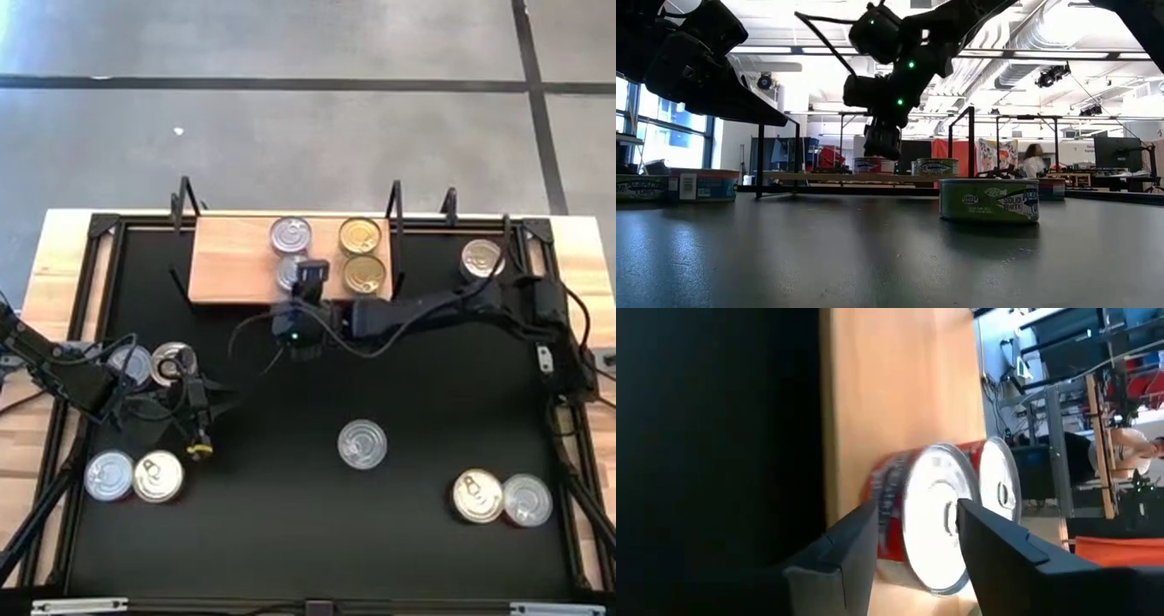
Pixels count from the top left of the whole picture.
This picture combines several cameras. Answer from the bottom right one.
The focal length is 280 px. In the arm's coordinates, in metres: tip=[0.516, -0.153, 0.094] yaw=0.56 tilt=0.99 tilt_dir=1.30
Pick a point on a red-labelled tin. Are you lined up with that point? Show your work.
Red-labelled tin: at (929, 518)
Spot straight below the gripper: (794, 516)
Offset right in the picture ≈ 0.032 m
Offset up in the picture ≈ -0.001 m
Picture right, in the arm's axes = (cos(yaw), sin(yaw)) = (cos(0.56), sin(0.56)) = (0.847, 0.531)
Picture up, in the arm's axes = (-sin(yaw), cos(yaw)) = (-0.531, 0.847)
Move = offset right × picture right + offset up × picture up = 0.032 × (0.847, 0.531) + (-0.001) × (-0.531, 0.847) = (0.028, 0.016) m
Goal = tip + move = (0.516, -0.153) + (0.028, 0.016) = (0.544, -0.137) m
Length of the move = √(0.028² + 0.016²) = 0.032 m
Lined up (within 0.02 m)? 0.032 ≥ 0.02, so no
